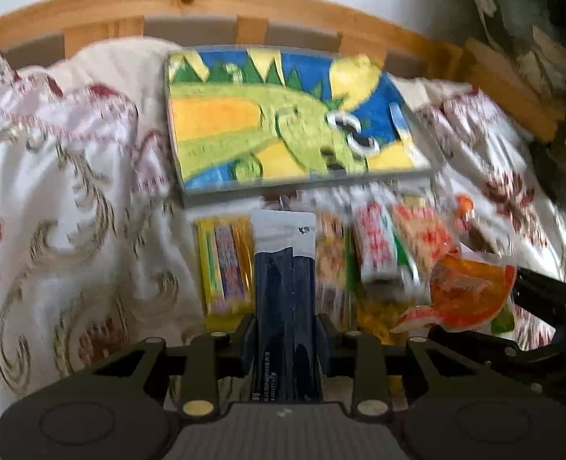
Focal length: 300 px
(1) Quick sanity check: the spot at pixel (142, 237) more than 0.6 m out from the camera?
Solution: No
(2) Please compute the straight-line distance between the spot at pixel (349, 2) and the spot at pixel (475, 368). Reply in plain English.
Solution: About 0.625 m apart.
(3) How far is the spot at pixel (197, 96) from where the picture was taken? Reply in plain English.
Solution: About 0.353 m from the camera.
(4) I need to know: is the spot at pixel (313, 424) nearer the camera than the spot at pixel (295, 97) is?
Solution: Yes
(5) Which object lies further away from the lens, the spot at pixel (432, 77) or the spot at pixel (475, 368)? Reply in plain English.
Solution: The spot at pixel (432, 77) is deeper.
